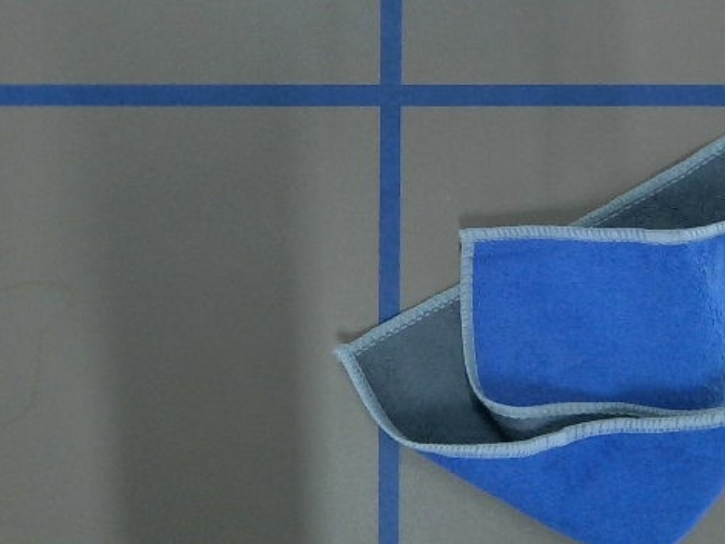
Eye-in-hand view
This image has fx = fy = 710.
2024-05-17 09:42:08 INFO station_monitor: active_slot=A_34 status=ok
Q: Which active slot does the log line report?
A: The log line reports the active slot as A_34.
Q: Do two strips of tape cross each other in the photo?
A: Yes, they do.
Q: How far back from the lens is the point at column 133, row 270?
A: 14 inches.
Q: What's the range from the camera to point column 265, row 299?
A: 14 inches.
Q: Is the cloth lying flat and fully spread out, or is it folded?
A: The cloth is loosely folded over itself.
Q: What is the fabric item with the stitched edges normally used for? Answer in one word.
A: Cleaning
